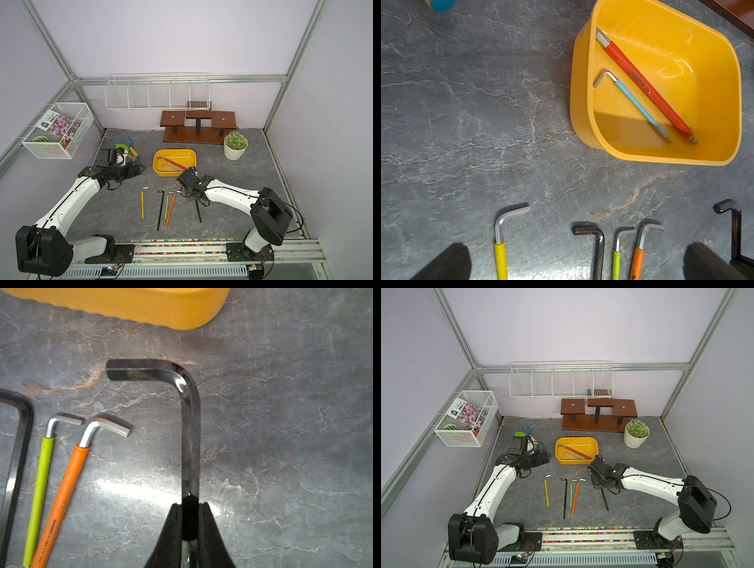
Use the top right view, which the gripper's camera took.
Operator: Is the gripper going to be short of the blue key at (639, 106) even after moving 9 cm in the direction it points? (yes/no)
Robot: yes
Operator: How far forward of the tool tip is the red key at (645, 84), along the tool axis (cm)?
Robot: 22.9
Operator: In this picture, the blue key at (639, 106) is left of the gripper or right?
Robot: right
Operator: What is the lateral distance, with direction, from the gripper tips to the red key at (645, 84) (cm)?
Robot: right by 9.7
